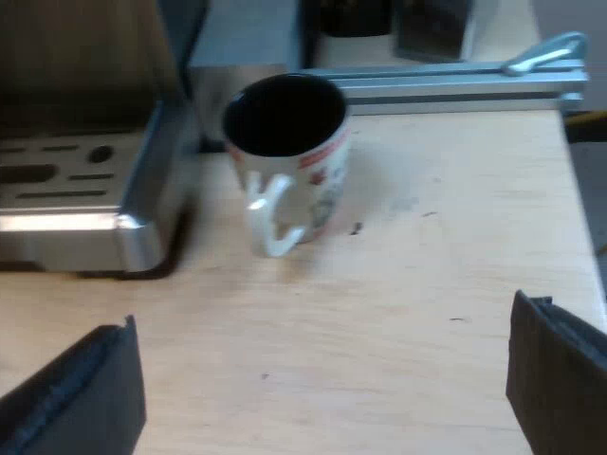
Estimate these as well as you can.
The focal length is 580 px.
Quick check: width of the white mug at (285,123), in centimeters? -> Just about 7.3 cm.
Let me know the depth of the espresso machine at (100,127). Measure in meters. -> Roughly 0.444 m.
